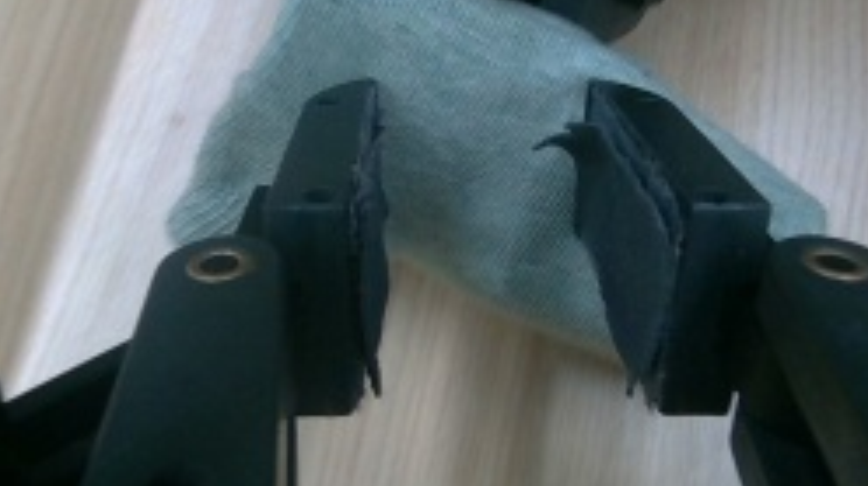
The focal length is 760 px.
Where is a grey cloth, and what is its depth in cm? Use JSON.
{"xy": [481, 64], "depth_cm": 9.6}
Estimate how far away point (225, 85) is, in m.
0.151
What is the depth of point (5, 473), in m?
0.060
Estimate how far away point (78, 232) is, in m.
0.143
